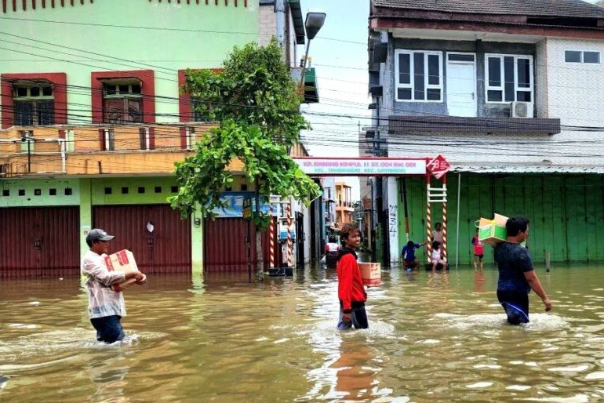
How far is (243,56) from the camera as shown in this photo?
21690 millimetres

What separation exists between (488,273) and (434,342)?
1429cm

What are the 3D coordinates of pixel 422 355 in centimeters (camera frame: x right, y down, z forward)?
(132, 168, 749)

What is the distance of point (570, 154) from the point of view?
26929mm

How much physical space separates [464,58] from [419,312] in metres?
17.9

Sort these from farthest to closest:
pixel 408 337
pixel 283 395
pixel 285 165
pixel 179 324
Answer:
pixel 285 165 → pixel 179 324 → pixel 408 337 → pixel 283 395

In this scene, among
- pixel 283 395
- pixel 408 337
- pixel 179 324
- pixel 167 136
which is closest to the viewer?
pixel 283 395

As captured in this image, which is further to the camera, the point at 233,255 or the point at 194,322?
the point at 233,255

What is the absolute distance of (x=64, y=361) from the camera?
7746 mm

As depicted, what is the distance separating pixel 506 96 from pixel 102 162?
51.3ft

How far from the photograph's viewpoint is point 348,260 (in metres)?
8.87

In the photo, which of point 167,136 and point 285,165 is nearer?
point 285,165

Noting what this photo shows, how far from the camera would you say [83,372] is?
23.2 ft

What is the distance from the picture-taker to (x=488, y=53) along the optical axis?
1078 inches

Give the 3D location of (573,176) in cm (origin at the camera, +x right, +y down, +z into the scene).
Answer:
(1103, -101, 2791)

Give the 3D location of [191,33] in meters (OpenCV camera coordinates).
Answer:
(-4.09, -6.26, 26.28)

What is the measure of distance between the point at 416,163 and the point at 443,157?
98cm

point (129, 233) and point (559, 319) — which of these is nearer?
point (559, 319)

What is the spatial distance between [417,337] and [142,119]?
63.8 feet

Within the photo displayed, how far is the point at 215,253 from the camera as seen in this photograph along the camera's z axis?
85.7 ft

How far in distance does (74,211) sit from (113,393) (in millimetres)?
21800

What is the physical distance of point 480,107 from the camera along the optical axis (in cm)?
2703

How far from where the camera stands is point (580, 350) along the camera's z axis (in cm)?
747
